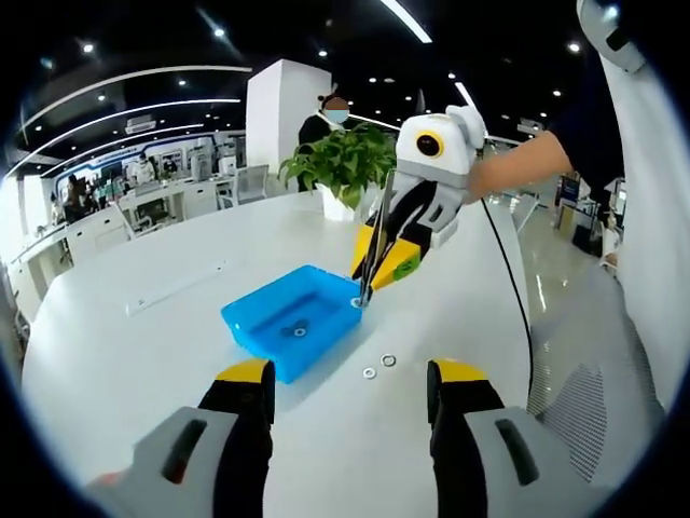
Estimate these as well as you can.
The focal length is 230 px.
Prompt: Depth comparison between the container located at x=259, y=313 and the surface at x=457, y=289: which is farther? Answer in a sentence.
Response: Of the container located at x=259, y=313 and the surface at x=457, y=289, the one farther from the camera is the surface at x=457, y=289.

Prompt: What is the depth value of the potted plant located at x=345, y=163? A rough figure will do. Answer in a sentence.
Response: From the look of it, the potted plant located at x=345, y=163 is 0.59 metres from the camera.

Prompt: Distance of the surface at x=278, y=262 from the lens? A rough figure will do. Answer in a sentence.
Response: The surface at x=278, y=262 has a depth from the camera of 0.49 metres.

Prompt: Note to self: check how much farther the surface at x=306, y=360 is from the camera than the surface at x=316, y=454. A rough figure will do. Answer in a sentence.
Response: The range offset of the surface at x=306, y=360 beyond the surface at x=316, y=454 is 0.09 metres.

